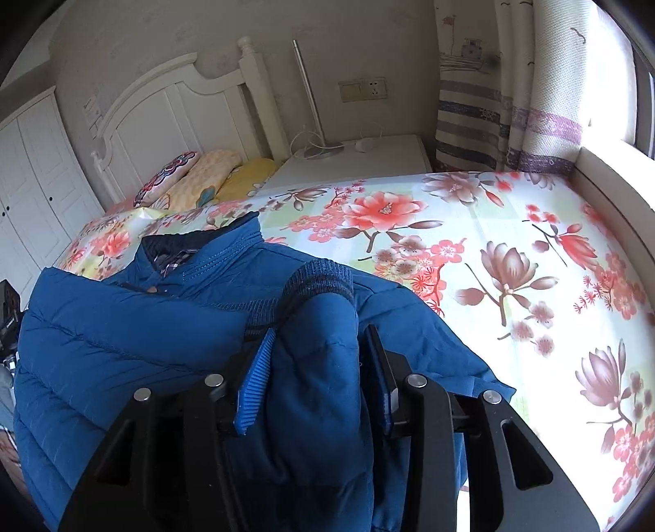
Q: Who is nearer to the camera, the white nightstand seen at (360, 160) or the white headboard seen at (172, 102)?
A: The white nightstand.
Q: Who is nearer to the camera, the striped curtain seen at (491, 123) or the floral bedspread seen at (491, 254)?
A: The floral bedspread.
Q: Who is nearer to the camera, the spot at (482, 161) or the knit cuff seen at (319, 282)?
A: The knit cuff seen at (319, 282).
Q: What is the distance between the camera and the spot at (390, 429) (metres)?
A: 0.06 metres.
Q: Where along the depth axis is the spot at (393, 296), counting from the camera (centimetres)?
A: 15 centimetres.
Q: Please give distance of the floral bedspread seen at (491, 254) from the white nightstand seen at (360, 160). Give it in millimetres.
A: 639 millimetres.
